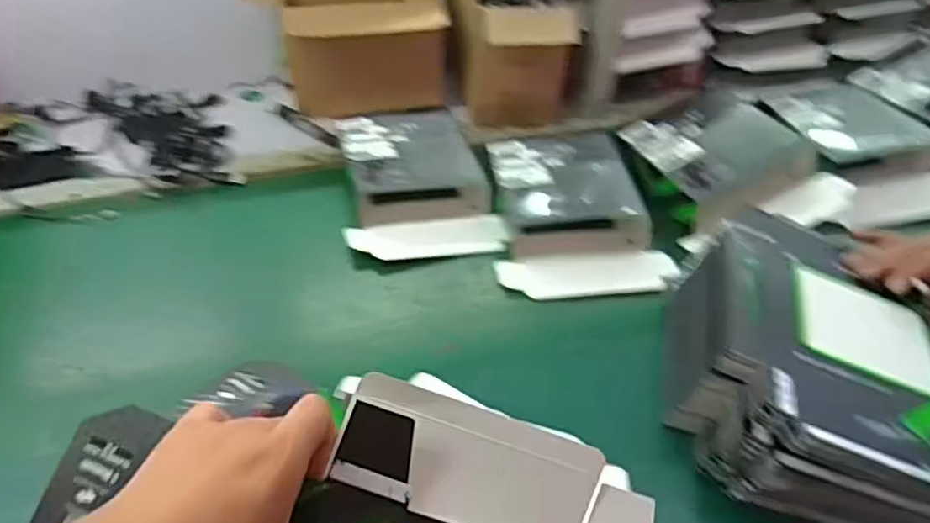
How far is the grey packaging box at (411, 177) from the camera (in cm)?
84.9
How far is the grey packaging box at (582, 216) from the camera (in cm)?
80.1
